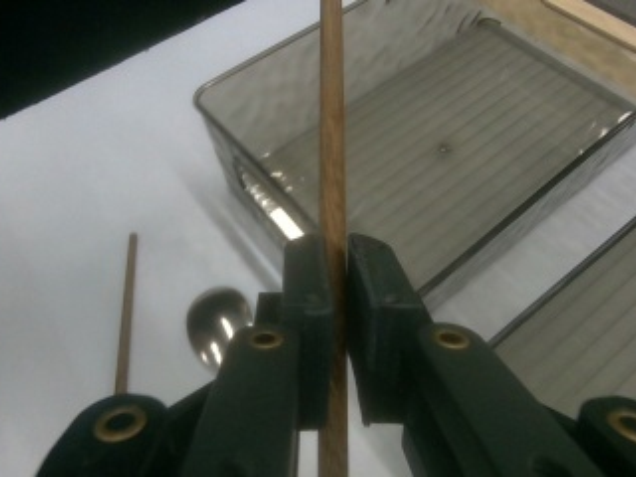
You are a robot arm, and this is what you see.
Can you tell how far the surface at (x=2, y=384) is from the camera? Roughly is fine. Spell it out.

Twenty-three centimetres

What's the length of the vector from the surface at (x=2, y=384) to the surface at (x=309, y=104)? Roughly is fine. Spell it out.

Twenty-five centimetres

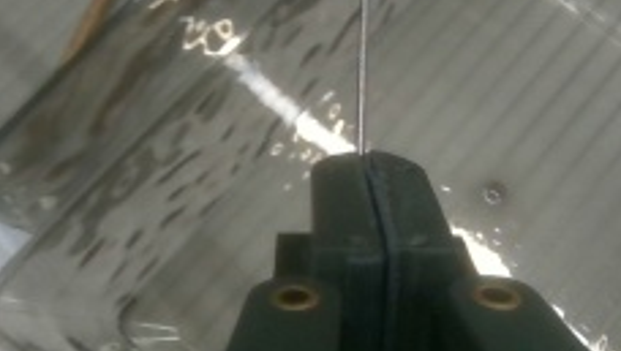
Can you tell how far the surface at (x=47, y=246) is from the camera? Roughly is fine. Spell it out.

Fifteen centimetres

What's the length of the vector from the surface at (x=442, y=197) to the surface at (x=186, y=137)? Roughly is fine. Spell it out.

Ten centimetres

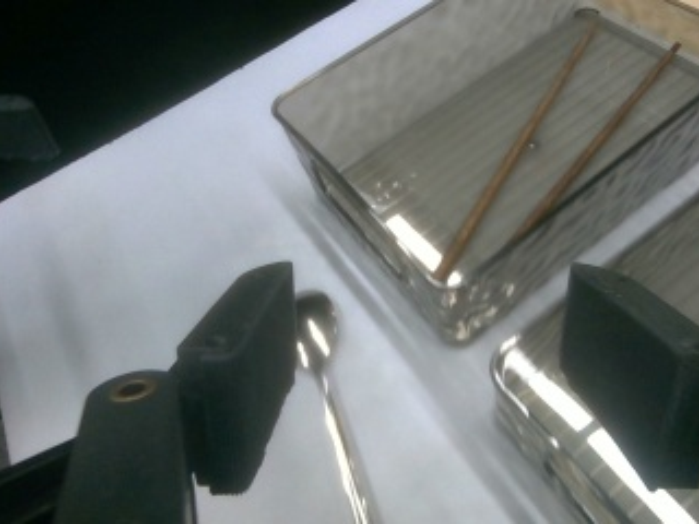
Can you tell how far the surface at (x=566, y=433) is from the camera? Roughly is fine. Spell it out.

Twenty-one centimetres

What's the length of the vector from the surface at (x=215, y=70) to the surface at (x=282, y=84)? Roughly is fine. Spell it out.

Eight centimetres

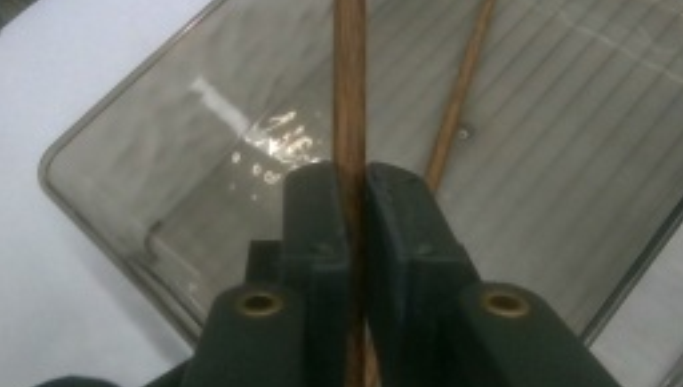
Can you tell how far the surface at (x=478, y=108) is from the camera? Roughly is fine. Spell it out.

Twenty-five centimetres

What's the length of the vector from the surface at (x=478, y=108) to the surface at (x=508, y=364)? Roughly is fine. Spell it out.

Twenty centimetres

